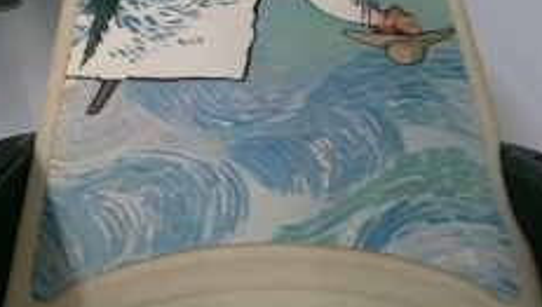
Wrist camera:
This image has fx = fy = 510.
- Compute the depth of the spot at (x=102, y=162) in camera coordinates. Tell me briefly.
- 87 mm or so.
- At what distance from the camera does the phone case near (x=273, y=108) appear? Tell me briefly.
- 93 mm, roughly.
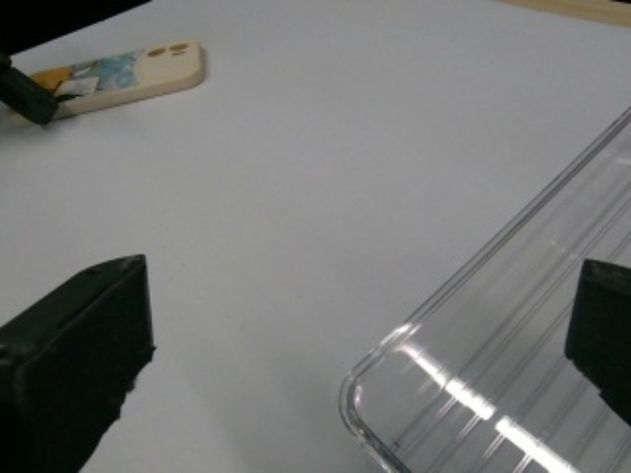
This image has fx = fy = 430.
- Compute the depth of the phone case near (x=129, y=66) in camera coordinates. Tell me briefly.
- 388 mm or so.
- At what distance from the camera does the spot at (x=119, y=50) appear? Tell me briefly.
- 446 mm, roughly.
